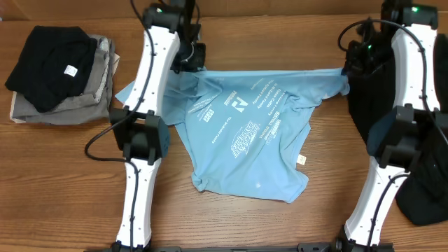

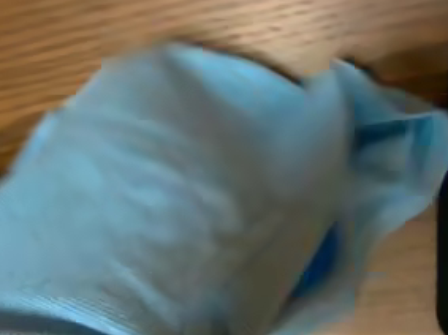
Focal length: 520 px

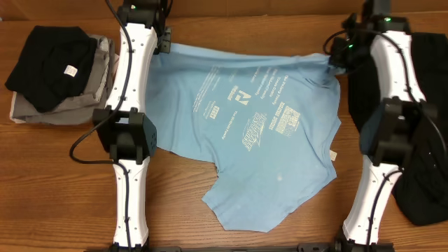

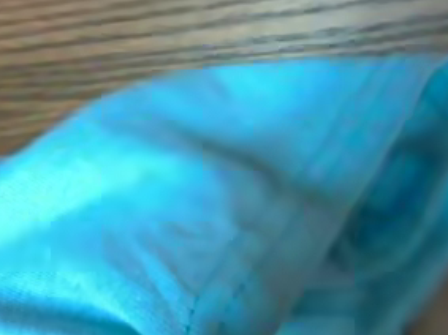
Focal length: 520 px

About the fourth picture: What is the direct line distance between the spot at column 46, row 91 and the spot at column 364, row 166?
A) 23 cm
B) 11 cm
B
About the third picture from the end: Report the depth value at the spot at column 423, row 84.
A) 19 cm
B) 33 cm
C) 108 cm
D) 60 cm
A
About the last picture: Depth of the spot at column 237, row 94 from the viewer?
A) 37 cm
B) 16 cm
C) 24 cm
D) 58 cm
B
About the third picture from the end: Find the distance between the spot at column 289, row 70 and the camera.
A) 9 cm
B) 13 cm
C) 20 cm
C
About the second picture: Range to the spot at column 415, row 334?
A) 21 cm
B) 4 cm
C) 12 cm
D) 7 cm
A
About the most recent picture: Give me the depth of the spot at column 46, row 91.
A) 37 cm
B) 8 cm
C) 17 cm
C
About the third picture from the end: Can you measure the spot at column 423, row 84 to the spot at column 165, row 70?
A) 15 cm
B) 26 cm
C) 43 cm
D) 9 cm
D
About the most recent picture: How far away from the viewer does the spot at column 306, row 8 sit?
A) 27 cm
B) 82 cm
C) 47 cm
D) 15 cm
D
